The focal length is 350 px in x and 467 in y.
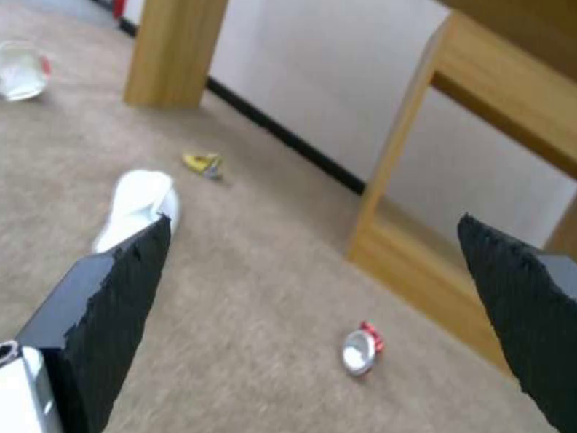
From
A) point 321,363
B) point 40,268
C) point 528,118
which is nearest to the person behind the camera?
point 40,268

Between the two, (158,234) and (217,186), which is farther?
(217,186)

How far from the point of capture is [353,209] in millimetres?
1257

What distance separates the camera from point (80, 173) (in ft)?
1.93

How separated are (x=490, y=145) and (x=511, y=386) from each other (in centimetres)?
75.2

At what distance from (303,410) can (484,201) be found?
3.856 ft

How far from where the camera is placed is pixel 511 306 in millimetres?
99

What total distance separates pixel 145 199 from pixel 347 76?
1039 mm

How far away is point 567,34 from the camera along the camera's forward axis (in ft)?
3.12

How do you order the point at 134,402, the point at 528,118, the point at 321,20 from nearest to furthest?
the point at 134,402
the point at 528,118
the point at 321,20

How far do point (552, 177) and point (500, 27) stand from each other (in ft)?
1.82

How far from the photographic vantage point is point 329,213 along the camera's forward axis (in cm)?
107.9

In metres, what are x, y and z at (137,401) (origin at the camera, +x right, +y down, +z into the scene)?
(-0.151, 0.139, 0.342)

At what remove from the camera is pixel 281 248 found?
748 millimetres

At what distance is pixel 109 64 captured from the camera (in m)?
1.12

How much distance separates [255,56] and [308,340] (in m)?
1.14

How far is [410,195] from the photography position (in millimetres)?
1391

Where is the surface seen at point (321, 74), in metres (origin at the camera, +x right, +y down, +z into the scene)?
(0.129, -0.427, 1.422)

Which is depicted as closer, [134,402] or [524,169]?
[134,402]

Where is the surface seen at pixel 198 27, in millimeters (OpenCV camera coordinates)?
(-283, -441, 1098)

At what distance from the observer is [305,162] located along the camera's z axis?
1.42 meters

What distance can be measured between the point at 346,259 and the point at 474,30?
0.47 meters
